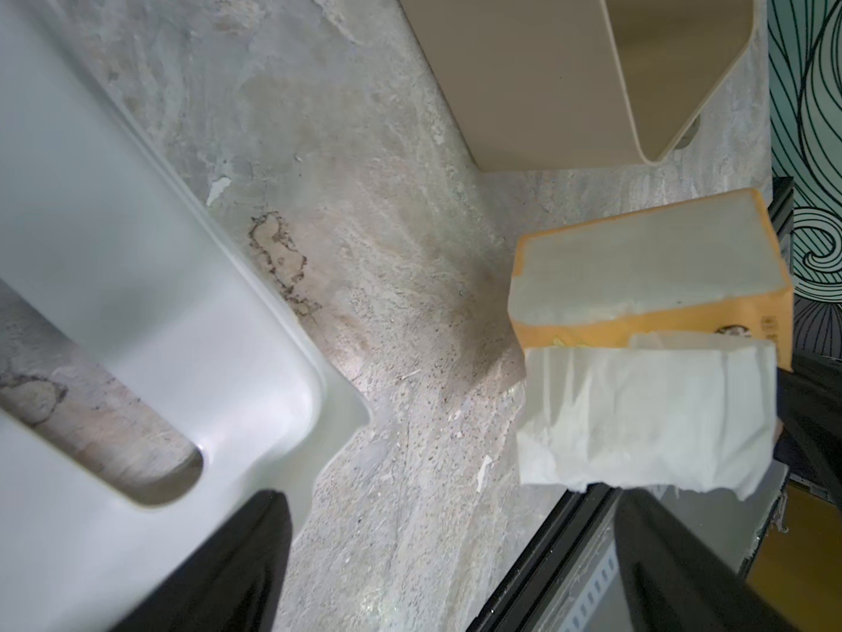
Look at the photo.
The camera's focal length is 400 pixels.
With a tolerance of 3 cm, is the gripper pointed at the pack @ (646, 267)? Return a boolean.

False

What forward distance along the approach axis separates the fingertips from the pack @ (646, 267), in cm? Tell me briefly.

Close to 7.8 cm.

